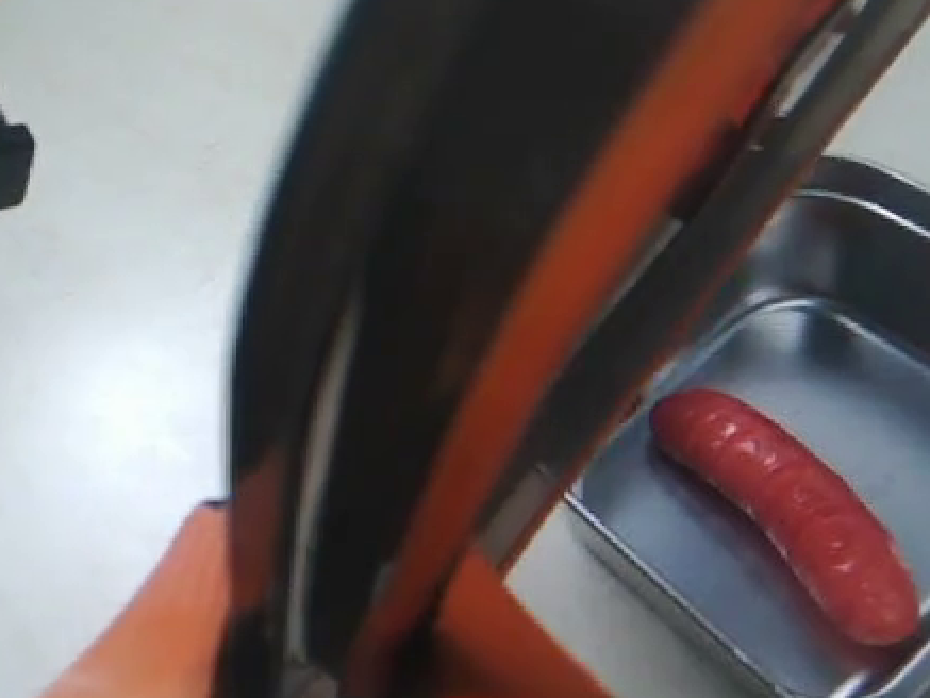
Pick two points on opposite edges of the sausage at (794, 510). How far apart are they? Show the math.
Physical size ≈ 2.9 cm
Edges: (766, 537), (835, 471)
Size in pixels = √((835 − 766)² + (537 − 471)²) = 95 px
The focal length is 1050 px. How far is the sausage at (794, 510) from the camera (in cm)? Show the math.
Distance from the camera = focal length × physical size ÷ size in pixels = 1050 × 2.9 ÷ 95 = 32.1 cm
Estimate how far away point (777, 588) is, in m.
0.321
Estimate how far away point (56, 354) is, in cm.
46.0
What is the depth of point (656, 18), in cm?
6.0
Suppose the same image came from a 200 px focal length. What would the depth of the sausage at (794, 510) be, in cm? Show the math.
Distance from the camera = focal length × physical size ÷ size in pixels = 200 × 2.9 ÷ 95 = 6.1 cm
